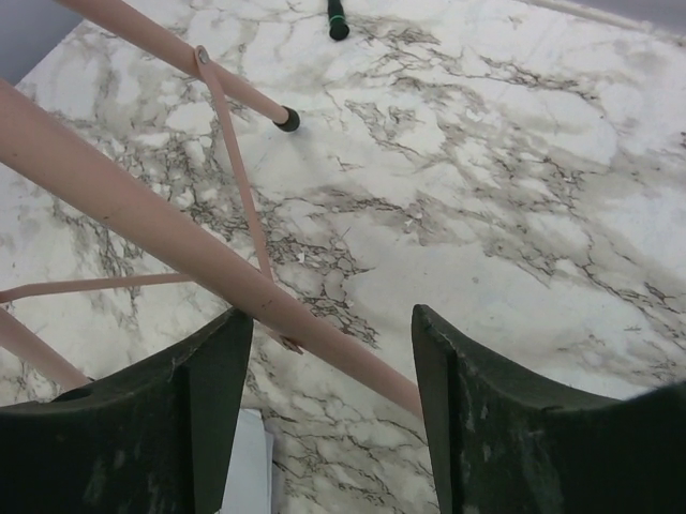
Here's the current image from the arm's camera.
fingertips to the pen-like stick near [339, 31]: 34.7 cm
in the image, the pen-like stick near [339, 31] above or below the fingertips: above
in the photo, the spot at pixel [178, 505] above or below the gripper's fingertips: below
